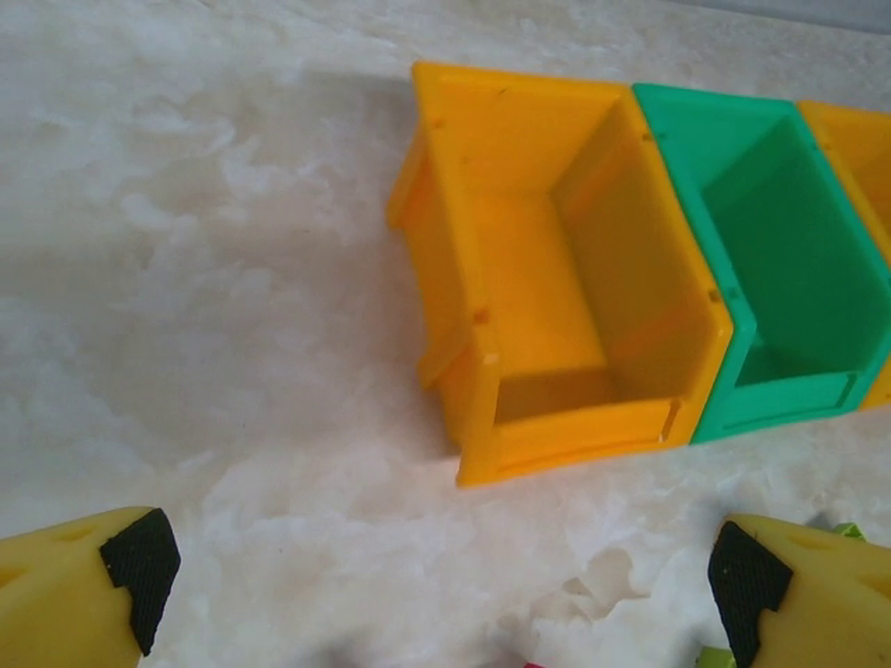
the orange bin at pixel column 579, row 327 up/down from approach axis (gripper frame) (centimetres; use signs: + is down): 5.6
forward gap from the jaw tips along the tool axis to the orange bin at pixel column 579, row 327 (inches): 8.2
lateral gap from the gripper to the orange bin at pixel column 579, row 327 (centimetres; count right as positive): 7.7
